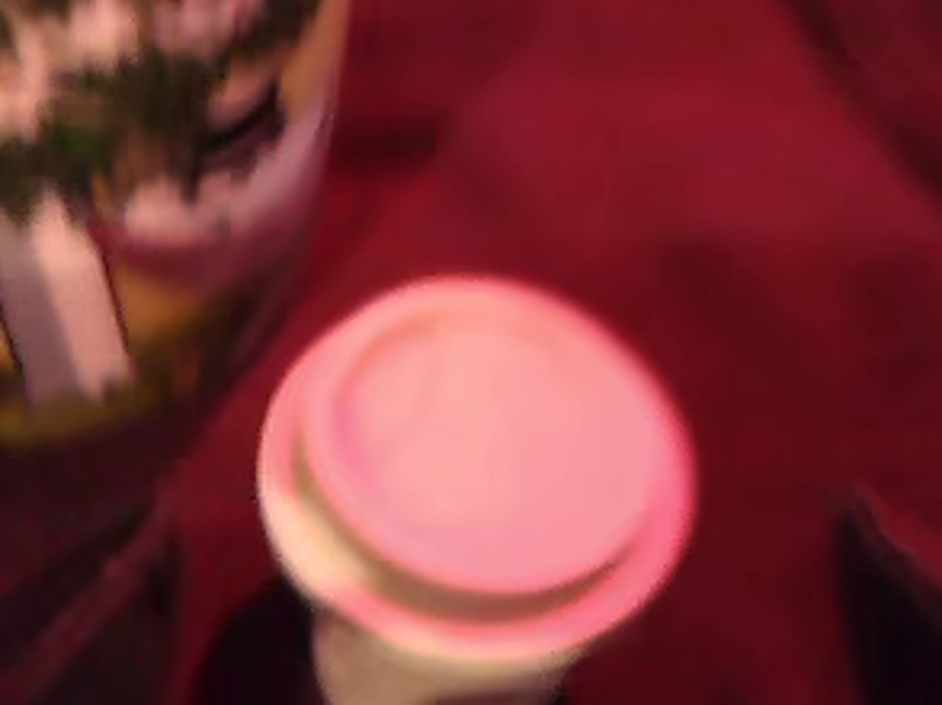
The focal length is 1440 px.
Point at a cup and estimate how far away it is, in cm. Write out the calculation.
Position in the image: (475, 459)
Opposite edges: (296, 369), (597, 642)
Size in pixels = √((597 - 296)² + (642 - 369)²) = 406 px
Physical size ≈ 3.5 cm
Depth = focal length × physical size / size in pixels = 1440 × 3.5 / 406 = 12.4 cm
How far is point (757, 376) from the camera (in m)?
0.18
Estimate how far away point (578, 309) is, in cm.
18.3
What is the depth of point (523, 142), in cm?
20.1
